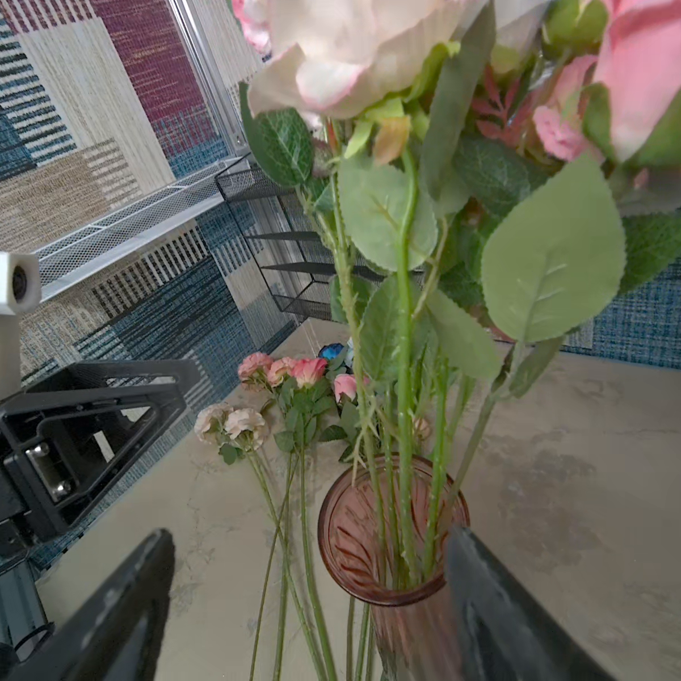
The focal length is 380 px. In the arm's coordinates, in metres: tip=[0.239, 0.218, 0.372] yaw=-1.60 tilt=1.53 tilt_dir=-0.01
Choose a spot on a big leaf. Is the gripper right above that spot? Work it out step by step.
Big leaf: pixel (556, 249)
Spot straight below the gripper: below the picture
Error right in the picture ≈ 0.096 m
Error up in the picture ≈ 0.072 m
Picture right, in the arm's axes = (cos(yaw), sin(yaw)) = (cos(-1.60), sin(-1.60)) = (-0.029, -1.000)
Picture up, in the arm's axes = (-sin(yaw), cos(yaw)) = (1.000, -0.029)
Move = error right × picture right + error up × picture up = 0.096 × (-0.029, -1.000) + 0.072 × (1.000, -0.029) = (0.069, -0.098) m
Target = tip + move = (0.239, 0.218) + (0.069, -0.098) = (0.308, 0.120) m
Distance to move = √(0.069² + (-0.098)²) = 0.120 m
Lined up (within 0.02 m)? 0.120 ≥ 0.02, so no
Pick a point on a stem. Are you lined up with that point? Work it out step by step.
Stem: pixel (404, 386)
Spot straight below the gripper: below the picture
Error right in the picture ≈ 0.036 m
Error up in the picture ≈ 0.104 m
Picture right, in the arm's axes = (cos(yaw), sin(yaw)) = (cos(-1.60), sin(-1.60)) = (-0.029, -1.000)
Picture up, in the arm's axes = (-sin(yaw), cos(yaw)) = (1.000, -0.029)
Move = error right × picture right + error up × picture up = 0.036 × (-0.029, -1.000) + 0.104 × (1.000, -0.029) = (0.103, -0.039) m
Target = tip + move = (0.239, 0.218) + (0.103, -0.039) = (0.342, 0.179) m
Distance to move = √(0.103² + (-0.039)²) = 0.110 m
Lined up (within 0.02 m)? 0.110 ≥ 0.02, so no
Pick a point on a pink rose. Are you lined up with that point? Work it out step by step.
Pink rose: pixel (673, 43)
Spot straight below the gripper: below the picture
Error right in the picture ≈ 0.125 m
Error up in the picture ≈ 0.067 m
Picture right, in the arm's axes = (cos(yaw), sin(yaw)) = (cos(-1.60), sin(-1.60)) = (-0.029, -1.000)
Picture up, in the arm's axes = (-sin(yaw), cos(yaw)) = (1.000, -0.029)
Move = error right × picture right + error up × picture up = 0.125 × (-0.029, -1.000) + 0.067 × (1.000, -0.029) = (0.063, -0.127) m
Target = tip + move = (0.239, 0.218) + (0.063, -0.127) = (0.302, 0.091) m
Distance to move = √(0.063² + (-0.127)²) = 0.142 m
Lined up (within 0.02 m)? 0.142 ≥ 0.02, so no
